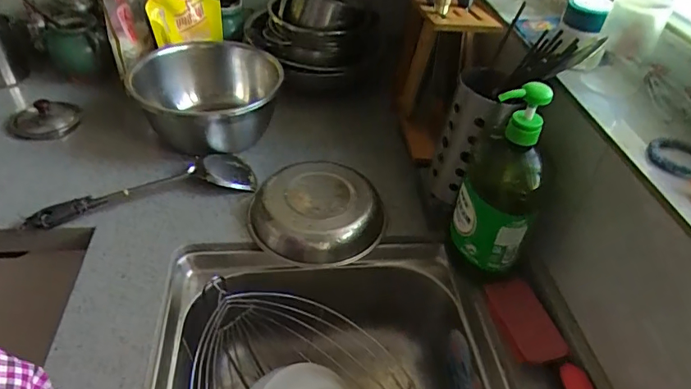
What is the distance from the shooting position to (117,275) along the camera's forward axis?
62.5cm

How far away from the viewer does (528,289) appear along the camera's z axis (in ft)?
2.027

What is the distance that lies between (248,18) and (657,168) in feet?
3.245

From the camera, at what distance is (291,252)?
2.188ft

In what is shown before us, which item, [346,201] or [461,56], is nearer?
[346,201]

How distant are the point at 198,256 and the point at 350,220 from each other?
0.220 meters

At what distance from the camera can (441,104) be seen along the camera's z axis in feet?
2.892

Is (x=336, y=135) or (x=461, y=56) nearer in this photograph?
(x=461, y=56)

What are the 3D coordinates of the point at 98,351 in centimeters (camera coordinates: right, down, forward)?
(-27.9, 17.7, 53.8)

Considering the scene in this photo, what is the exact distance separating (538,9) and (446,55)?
154mm

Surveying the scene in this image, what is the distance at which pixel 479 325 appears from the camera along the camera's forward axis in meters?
0.645

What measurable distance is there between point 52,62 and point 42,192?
383 mm

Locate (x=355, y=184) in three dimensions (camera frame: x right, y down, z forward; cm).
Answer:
(1.7, -1.7, 77.2)

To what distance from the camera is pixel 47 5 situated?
93.6 centimetres

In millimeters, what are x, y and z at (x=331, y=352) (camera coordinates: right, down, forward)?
(-21, 242, 732)

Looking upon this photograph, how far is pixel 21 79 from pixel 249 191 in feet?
2.013

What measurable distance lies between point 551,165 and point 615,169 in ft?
0.292

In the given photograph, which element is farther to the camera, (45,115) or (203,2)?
(203,2)

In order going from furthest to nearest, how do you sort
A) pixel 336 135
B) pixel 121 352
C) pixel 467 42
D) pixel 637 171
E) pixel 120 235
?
1. pixel 336 135
2. pixel 467 42
3. pixel 120 235
4. pixel 121 352
5. pixel 637 171

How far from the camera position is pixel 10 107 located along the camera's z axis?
94.9cm

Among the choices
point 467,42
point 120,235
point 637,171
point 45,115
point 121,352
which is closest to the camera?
point 637,171

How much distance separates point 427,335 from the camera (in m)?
0.719

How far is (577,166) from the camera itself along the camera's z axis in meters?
0.559
